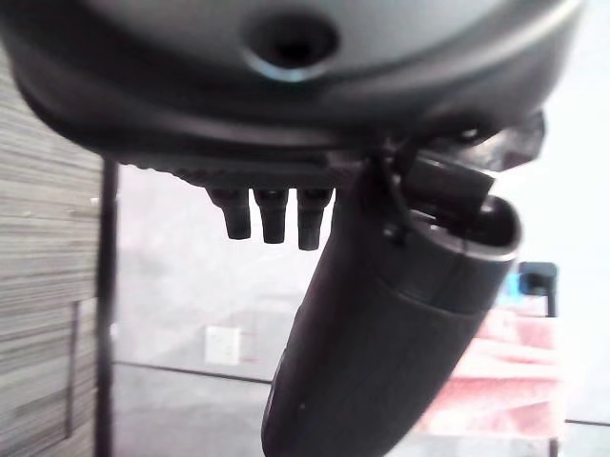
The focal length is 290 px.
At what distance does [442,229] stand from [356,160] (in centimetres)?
2.3

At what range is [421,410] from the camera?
2.81 inches

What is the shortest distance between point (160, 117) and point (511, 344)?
0.561 m

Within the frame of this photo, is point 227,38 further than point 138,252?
No

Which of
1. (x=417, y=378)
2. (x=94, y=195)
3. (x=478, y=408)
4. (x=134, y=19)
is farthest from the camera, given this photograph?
(x=94, y=195)

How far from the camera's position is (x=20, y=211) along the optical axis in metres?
0.551

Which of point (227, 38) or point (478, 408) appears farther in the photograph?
point (478, 408)

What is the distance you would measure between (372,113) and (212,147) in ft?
0.110

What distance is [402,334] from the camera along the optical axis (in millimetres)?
61

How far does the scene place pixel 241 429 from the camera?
68.9cm

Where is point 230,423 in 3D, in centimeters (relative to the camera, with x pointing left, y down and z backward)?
(18.5, 44.7, -70.0)

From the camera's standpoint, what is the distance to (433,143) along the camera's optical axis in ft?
0.183

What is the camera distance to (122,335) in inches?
29.89

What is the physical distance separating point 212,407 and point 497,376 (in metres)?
0.633

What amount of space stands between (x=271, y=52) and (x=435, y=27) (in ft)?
0.086

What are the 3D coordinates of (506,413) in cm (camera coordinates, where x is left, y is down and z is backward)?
(-30.6, 26.6, -43.7)

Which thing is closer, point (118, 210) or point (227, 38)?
point (227, 38)

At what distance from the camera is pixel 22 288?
561mm

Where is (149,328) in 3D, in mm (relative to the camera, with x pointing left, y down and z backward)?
(423, 241, -774)

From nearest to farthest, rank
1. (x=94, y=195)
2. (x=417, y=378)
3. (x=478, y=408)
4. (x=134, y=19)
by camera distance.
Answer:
(x=134, y=19) → (x=417, y=378) → (x=478, y=408) → (x=94, y=195)

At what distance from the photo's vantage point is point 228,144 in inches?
2.36

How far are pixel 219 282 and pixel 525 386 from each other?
0.617 m

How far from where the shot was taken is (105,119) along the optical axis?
2.35 inches
